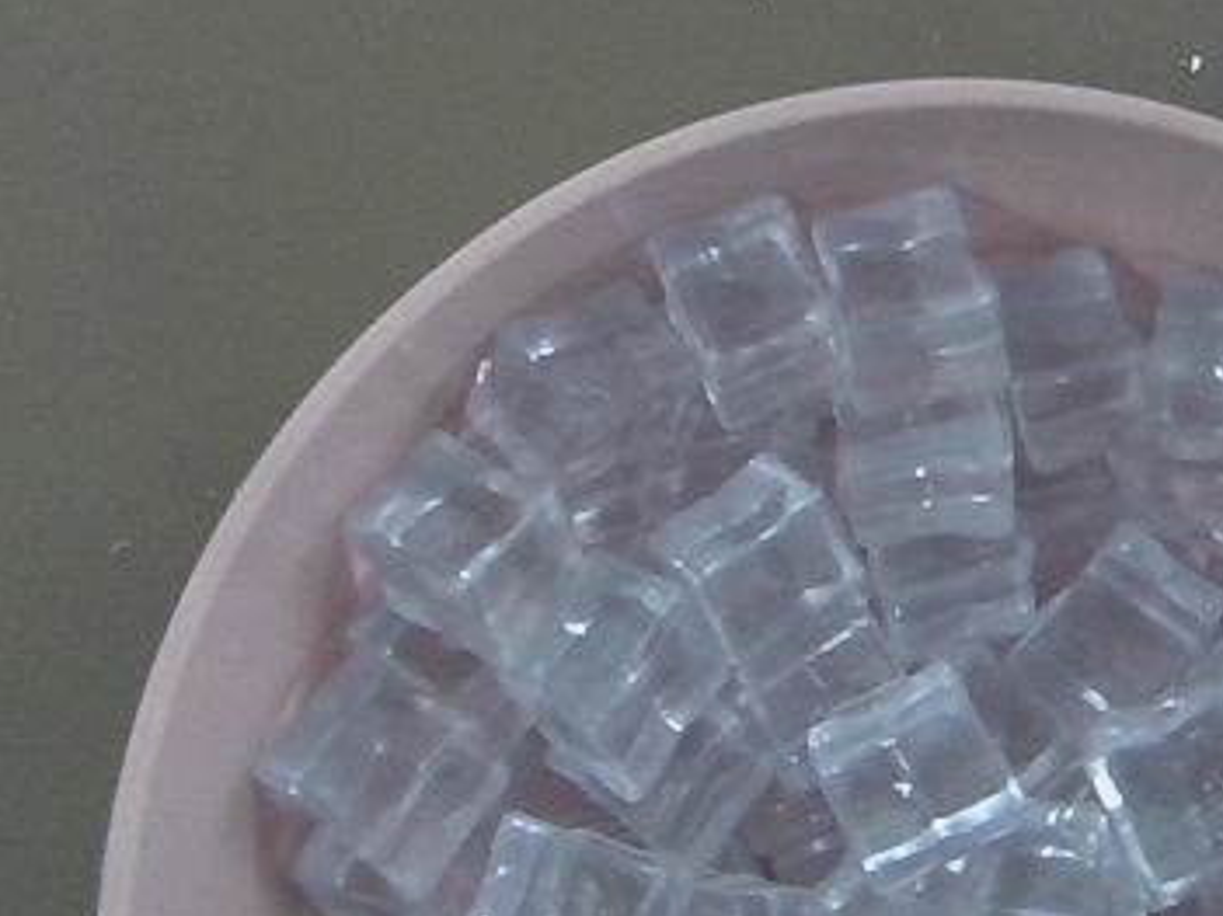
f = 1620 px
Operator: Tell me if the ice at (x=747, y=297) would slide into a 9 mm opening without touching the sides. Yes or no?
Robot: no
